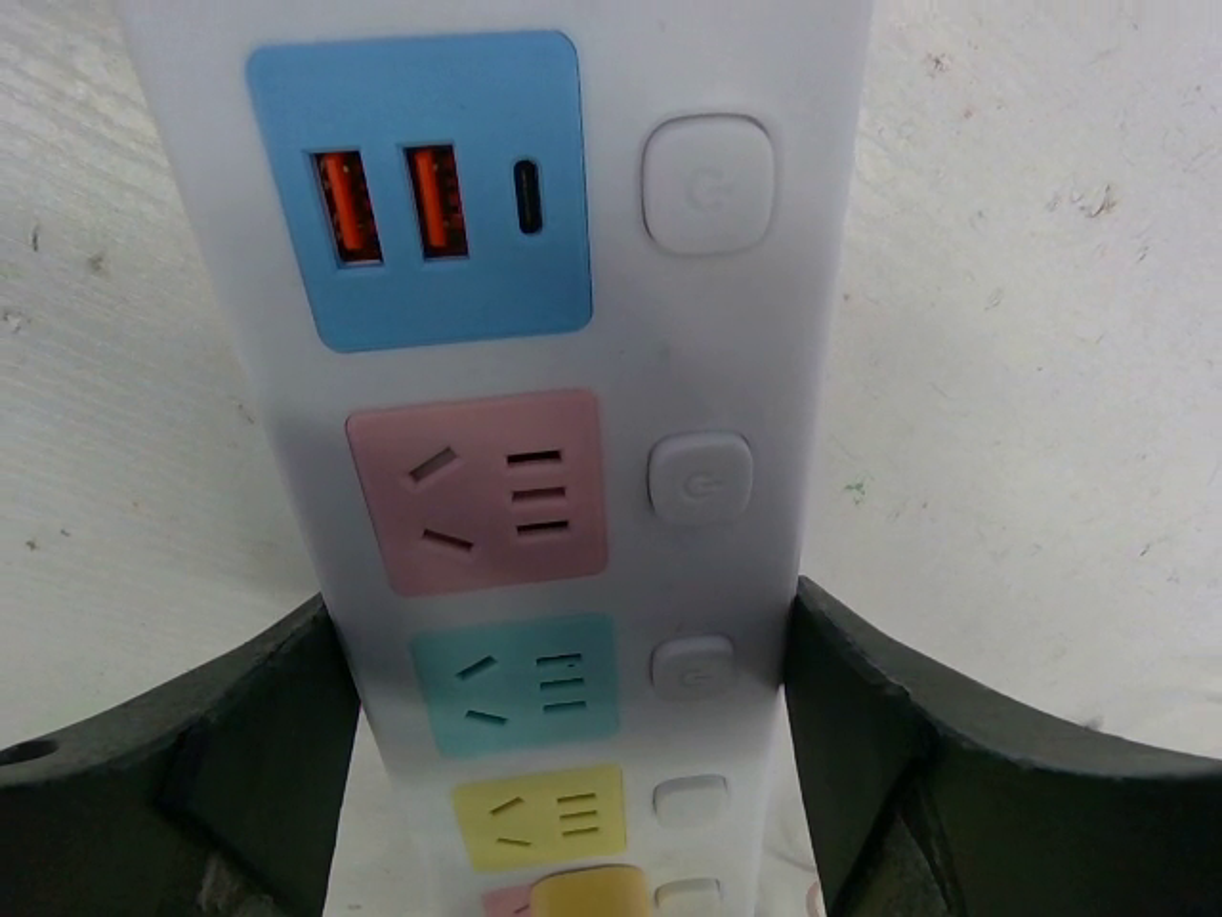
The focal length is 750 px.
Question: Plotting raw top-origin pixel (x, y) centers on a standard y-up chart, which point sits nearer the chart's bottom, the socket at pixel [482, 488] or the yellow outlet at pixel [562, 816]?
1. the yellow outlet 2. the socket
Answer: 2

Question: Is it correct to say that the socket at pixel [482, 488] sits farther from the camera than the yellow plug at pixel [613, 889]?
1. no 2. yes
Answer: 1

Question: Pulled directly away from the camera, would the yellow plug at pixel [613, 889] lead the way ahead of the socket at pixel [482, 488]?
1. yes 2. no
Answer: 1

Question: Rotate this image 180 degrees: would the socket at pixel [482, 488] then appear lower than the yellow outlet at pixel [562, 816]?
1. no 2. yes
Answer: 2

